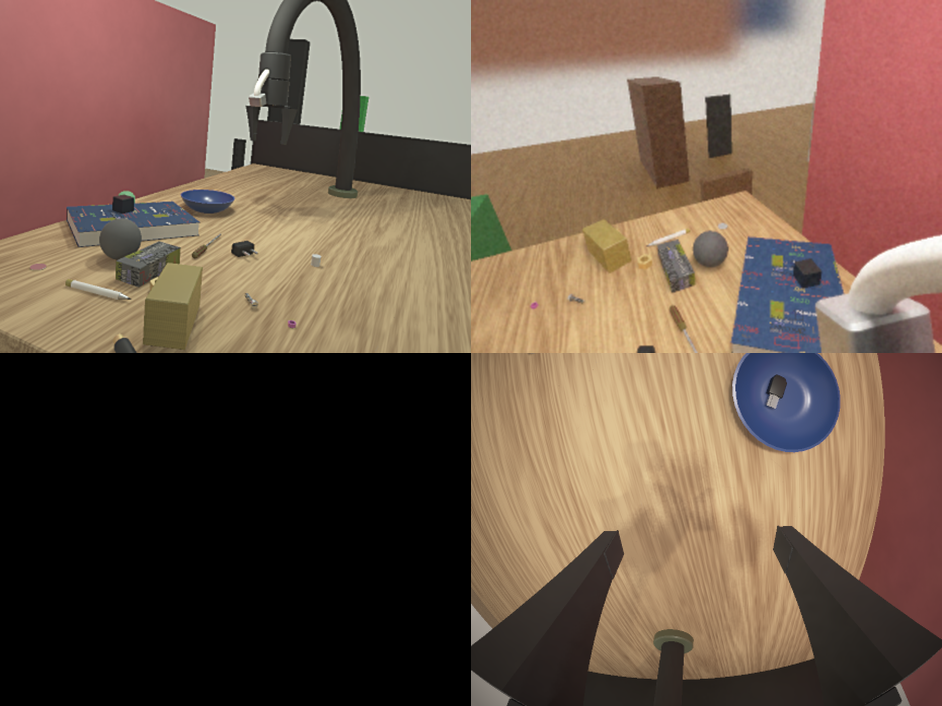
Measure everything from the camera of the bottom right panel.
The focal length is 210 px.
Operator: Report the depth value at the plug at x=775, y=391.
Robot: 7.6 inches
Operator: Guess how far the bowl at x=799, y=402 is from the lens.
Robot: 8.3 inches
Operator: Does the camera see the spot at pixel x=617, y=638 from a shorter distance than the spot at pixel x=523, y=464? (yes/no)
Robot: no
